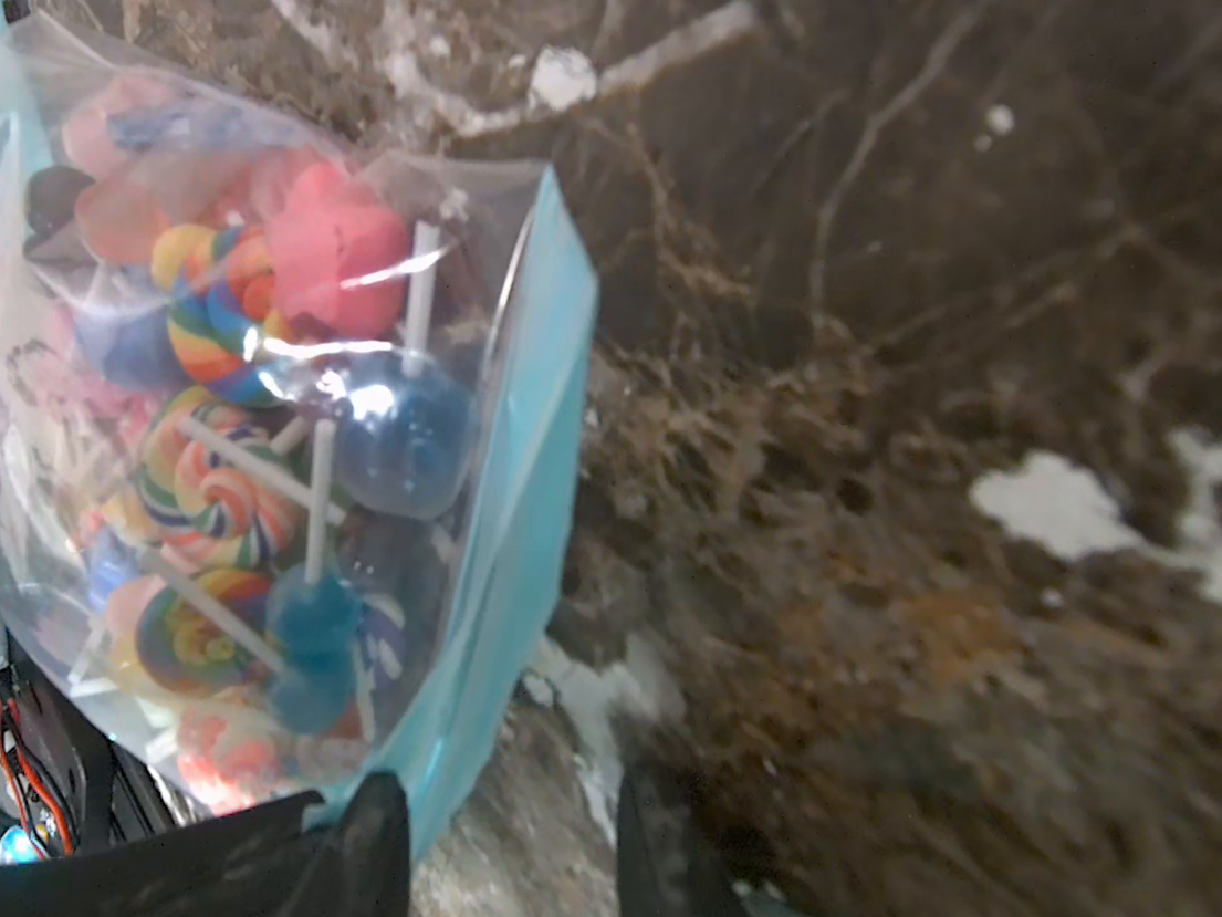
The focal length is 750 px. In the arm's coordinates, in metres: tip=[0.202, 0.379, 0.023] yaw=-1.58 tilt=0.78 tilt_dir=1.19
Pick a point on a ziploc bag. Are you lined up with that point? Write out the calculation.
Ziploc bag: at (283, 325)
Where the gripper would land if it went straight down: (575, 757)
Offset right in the picture: about -0.044 m
Offset up in the picture: about 0.054 m
Picture right, in the arm's axes = (cos(yaw), sin(yaw)) = (cos(-1.58), sin(-1.58)) = (-0.009, -1.000)
Picture up, in the arm's axes = (-sin(yaw), cos(yaw)) = (1.000, -0.009)
Move = offset right * picture right + offset up * picture up = -0.044 * (-0.009, -1.000) + 0.054 * (1.000, -0.009) = (0.054, 0.044) m
Goal = tip + move = (0.202, 0.379) + (0.054, 0.044) = (0.256, 0.423) m
Distance to move = sqrt(0.054^2 + 0.044^2) = 0.070 m
Lined up (within 0.02 m)? 0.070 >= 0.02, so no
